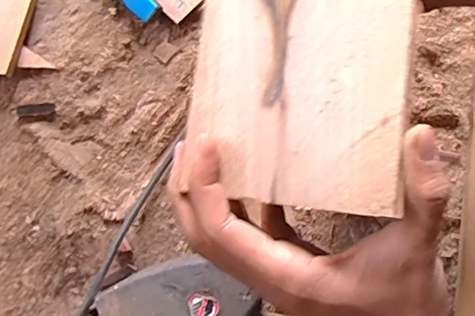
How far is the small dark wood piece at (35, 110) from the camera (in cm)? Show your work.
Opposite edges: (15, 110), (55, 108)
True size ≈ 3.7 cm
Apparent size = √((55 - 15)² + (110 - 108)²) = 40 px
Focal length ≈ 480 px
Distance = focal length × true size / apparent size = 480 × 3.7 / 40 = 44.4 cm
